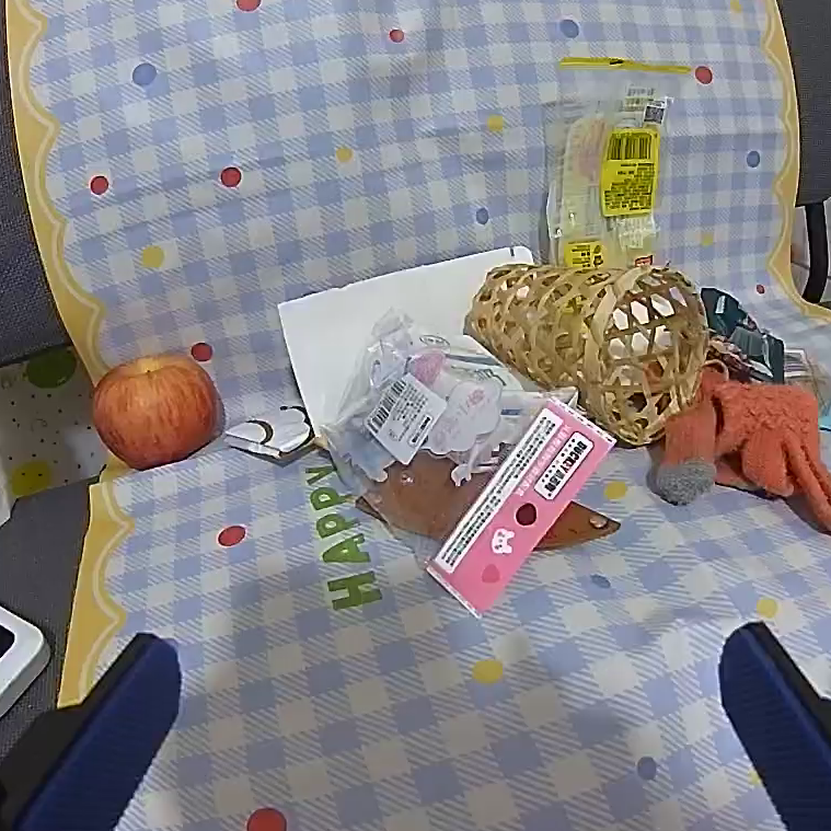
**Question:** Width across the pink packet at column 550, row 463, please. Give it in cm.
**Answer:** About 3.2 cm

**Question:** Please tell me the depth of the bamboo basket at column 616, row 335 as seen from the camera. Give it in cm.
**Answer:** About 32.0 cm

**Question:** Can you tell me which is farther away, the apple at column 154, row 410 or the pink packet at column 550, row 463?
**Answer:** The apple

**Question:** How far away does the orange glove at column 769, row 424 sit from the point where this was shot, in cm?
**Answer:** About 31.7 cm

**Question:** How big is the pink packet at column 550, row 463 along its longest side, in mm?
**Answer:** About 93 mm

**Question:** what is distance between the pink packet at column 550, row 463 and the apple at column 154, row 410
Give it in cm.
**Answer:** About 24.3 cm

